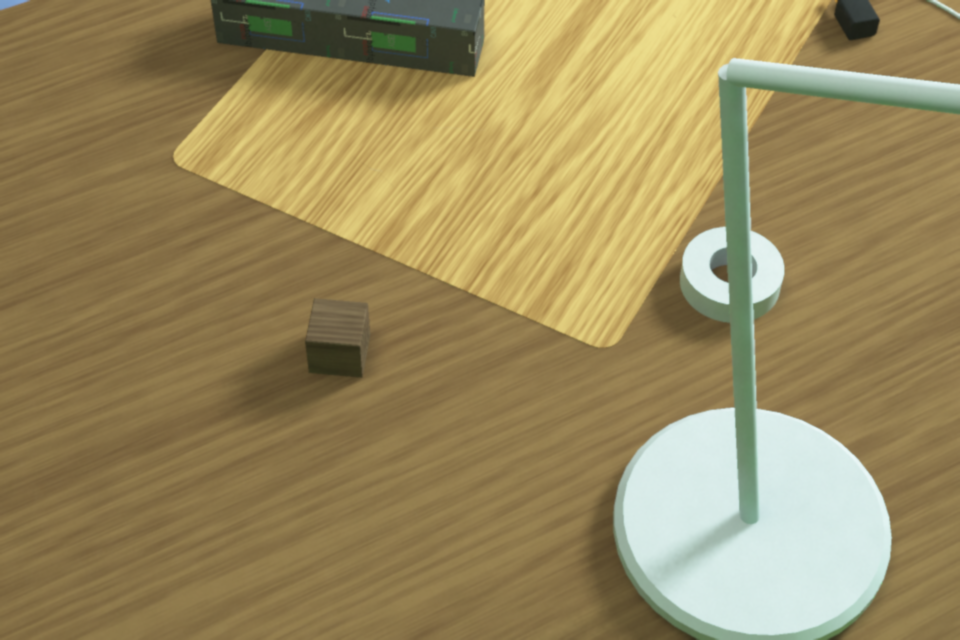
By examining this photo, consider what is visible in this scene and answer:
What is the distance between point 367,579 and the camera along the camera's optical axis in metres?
0.975

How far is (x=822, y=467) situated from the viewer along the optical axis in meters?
1.004

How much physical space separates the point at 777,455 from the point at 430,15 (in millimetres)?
420

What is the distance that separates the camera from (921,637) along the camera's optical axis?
956 millimetres

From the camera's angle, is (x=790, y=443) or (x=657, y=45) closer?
(x=790, y=443)

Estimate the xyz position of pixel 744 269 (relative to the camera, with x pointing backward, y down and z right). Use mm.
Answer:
(-820, -25, 130)

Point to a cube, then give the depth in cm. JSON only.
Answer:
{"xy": [338, 337], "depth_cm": 104.0}

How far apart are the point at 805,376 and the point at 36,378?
1.615 feet

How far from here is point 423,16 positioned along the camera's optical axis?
1.204 m

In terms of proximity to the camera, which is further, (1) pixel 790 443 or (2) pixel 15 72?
(2) pixel 15 72

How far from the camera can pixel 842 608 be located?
94.6 centimetres

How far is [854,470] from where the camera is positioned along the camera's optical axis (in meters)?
1.003

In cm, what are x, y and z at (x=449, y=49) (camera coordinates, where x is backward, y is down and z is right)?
(-121.3, -19.7, -2.2)

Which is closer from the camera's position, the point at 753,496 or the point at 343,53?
the point at 753,496

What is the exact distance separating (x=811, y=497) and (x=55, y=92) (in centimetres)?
62.0

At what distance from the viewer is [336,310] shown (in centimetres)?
105.3

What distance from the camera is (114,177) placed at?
1.168m

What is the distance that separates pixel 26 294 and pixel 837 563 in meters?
0.550
